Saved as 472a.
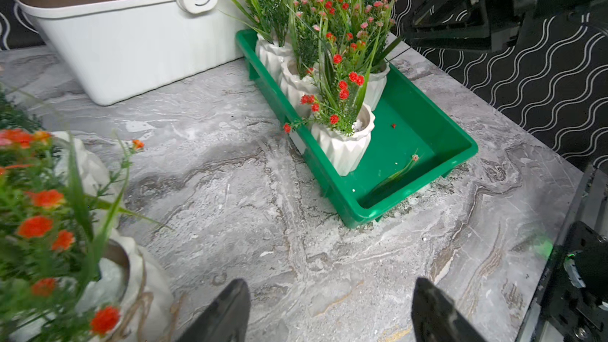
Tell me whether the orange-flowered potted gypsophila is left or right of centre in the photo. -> left
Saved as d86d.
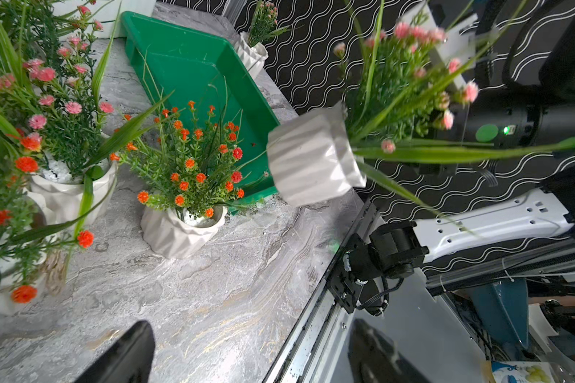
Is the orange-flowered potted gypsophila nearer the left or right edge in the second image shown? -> left
